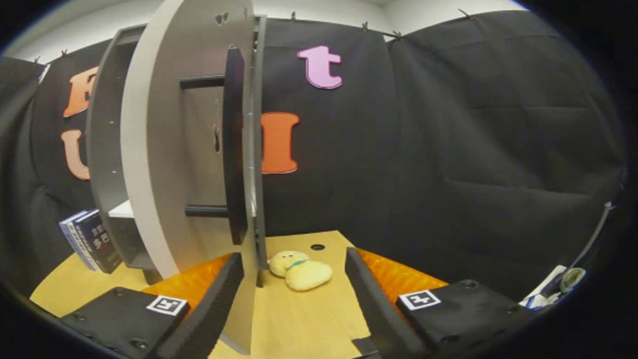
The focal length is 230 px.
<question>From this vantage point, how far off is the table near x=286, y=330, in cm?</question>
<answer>48 cm.</answer>
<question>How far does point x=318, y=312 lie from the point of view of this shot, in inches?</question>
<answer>22 in.</answer>
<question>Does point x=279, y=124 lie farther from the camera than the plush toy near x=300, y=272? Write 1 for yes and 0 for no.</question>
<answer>1</answer>
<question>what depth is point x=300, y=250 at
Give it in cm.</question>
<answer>93 cm.</answer>
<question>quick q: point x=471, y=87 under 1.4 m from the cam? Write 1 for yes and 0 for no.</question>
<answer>1</answer>
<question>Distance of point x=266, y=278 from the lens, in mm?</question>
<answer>710 mm.</answer>
